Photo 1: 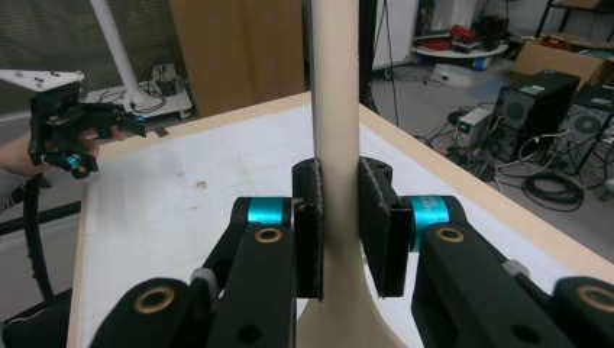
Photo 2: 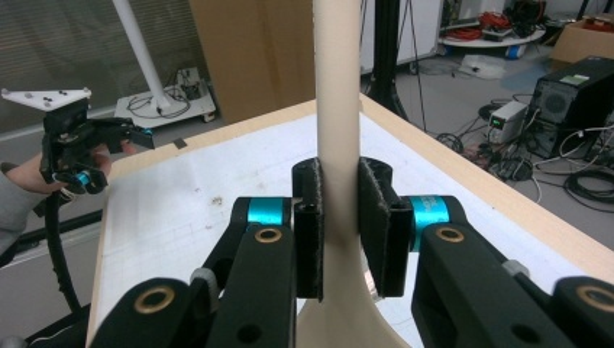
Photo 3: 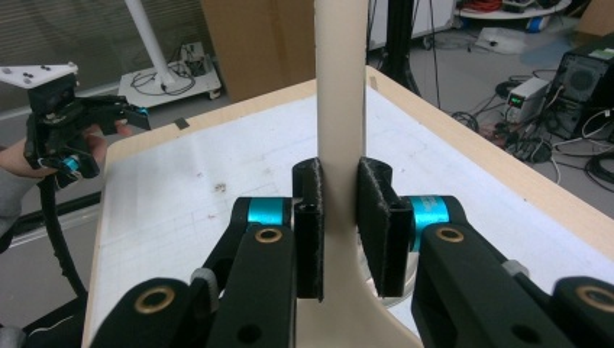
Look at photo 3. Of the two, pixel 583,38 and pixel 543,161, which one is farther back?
Pixel 583,38.
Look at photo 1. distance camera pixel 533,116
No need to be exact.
57 inches.
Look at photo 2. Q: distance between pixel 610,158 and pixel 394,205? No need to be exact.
72 inches.
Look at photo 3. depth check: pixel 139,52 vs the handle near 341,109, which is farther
Pixel 139,52.
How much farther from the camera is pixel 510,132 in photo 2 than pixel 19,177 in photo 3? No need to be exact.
45 inches.
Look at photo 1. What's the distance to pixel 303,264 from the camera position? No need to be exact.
3 inches.
